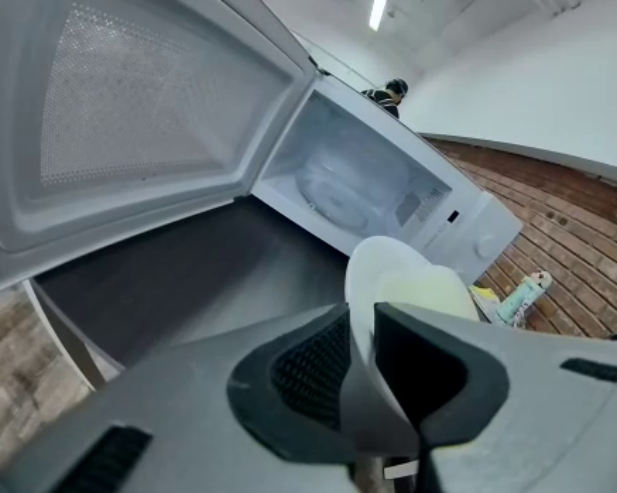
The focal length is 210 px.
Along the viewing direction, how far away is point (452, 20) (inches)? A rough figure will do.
55 inches

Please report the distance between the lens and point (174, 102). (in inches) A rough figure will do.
6 inches

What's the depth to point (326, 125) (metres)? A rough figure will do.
0.50 metres

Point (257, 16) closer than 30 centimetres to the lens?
Yes

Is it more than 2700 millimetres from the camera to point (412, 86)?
Yes

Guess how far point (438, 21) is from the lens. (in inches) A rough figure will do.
63 inches

